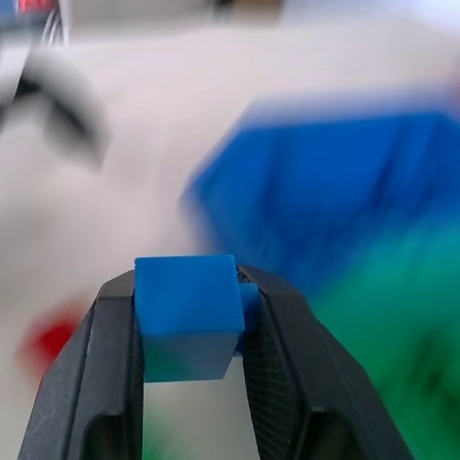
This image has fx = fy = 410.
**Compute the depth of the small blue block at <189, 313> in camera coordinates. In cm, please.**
7.5 centimeters.

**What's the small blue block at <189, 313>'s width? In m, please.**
0.020 meters.

